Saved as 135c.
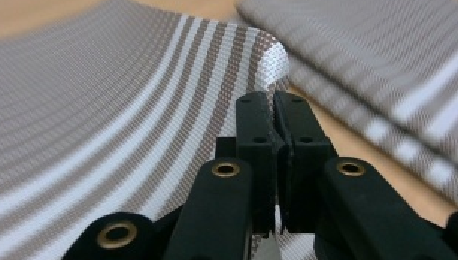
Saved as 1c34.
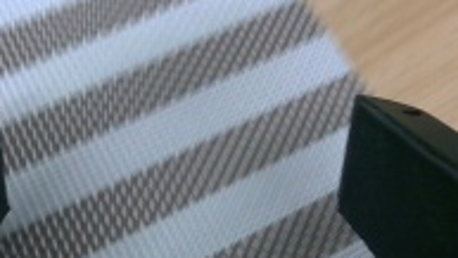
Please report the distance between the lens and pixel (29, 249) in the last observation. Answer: around 0.100m
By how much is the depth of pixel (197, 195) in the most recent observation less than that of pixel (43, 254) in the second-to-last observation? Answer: 0.060m
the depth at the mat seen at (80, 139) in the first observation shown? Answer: around 0.214m
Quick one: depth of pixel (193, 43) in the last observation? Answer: around 0.124m
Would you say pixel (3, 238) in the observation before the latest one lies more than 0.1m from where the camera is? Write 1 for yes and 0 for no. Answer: 1
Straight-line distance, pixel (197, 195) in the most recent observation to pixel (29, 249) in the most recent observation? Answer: around 0.037m
